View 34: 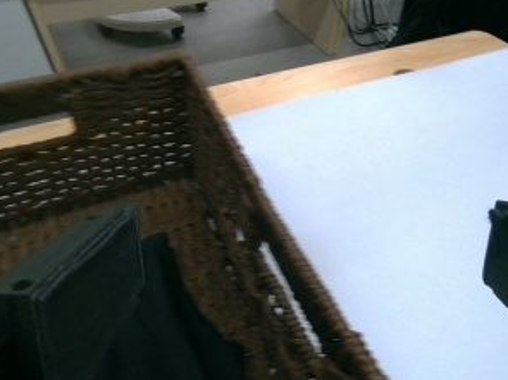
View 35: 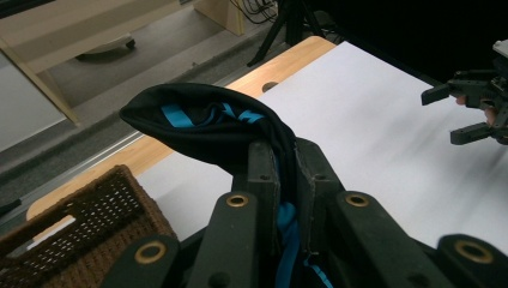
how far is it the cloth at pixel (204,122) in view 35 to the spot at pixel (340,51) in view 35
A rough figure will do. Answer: 643 mm
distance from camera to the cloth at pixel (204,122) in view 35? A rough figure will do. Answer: 120 mm
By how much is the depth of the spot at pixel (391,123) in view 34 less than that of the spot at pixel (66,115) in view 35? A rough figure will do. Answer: 899 mm
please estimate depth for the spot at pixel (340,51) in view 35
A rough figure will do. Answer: 668 mm
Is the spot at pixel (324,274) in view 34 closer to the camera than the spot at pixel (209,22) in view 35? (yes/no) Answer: yes
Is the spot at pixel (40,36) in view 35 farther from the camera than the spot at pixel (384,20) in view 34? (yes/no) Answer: no
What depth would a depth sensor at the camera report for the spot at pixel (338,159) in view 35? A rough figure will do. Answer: 481 mm
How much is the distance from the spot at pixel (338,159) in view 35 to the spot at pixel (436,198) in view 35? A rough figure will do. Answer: 168 mm
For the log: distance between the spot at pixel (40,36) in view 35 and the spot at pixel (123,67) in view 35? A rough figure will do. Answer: 575 mm
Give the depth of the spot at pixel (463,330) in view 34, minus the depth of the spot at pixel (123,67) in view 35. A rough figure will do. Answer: -1408 mm
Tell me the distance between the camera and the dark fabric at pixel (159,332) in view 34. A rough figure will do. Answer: 253 mm
